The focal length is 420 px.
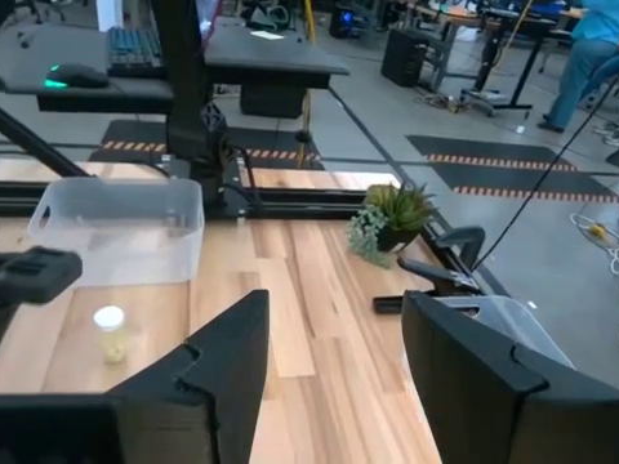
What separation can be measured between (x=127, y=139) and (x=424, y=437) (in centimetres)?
285.1

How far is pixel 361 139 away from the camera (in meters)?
3.44

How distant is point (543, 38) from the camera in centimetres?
435.0

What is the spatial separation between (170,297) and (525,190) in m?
3.19

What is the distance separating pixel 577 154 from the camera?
3875 millimetres

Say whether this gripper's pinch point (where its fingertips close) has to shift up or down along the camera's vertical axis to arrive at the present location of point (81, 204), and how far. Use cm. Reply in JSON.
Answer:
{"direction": "up", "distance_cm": 5.8}

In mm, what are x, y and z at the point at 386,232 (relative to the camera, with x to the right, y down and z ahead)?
(114, 1, 631)

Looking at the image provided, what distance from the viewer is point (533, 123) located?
4.60 m

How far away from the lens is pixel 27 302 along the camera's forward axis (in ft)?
0.89

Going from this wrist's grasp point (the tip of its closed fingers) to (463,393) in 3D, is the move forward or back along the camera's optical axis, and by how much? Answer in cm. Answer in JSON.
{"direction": "back", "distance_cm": 3.3}

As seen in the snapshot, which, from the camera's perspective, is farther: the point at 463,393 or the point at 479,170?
the point at 479,170

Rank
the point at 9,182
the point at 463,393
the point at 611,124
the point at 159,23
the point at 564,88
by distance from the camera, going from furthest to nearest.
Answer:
1. the point at 611,124
2. the point at 564,88
3. the point at 9,182
4. the point at 159,23
5. the point at 463,393

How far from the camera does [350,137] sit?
3.46 metres

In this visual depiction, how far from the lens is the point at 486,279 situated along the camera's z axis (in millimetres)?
2182

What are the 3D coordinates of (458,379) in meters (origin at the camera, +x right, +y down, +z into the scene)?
(0.027, 0.027, 0.077)

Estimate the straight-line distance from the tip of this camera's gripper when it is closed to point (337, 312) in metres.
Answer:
0.44

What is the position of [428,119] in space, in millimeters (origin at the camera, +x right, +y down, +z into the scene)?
(1182, -1120, 4182)

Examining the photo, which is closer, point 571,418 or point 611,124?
point 571,418

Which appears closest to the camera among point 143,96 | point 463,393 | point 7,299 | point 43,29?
point 463,393

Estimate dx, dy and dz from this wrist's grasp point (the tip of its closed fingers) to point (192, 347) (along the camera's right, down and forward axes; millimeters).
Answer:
(-29, 1, -37)

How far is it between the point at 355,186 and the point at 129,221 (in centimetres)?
43.6

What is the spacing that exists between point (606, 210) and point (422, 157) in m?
1.38

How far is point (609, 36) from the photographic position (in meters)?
3.42

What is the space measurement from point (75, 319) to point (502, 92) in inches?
215.25

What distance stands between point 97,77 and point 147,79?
0.12m

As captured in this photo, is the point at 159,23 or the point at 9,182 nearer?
the point at 159,23

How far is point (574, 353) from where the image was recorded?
1.82 meters
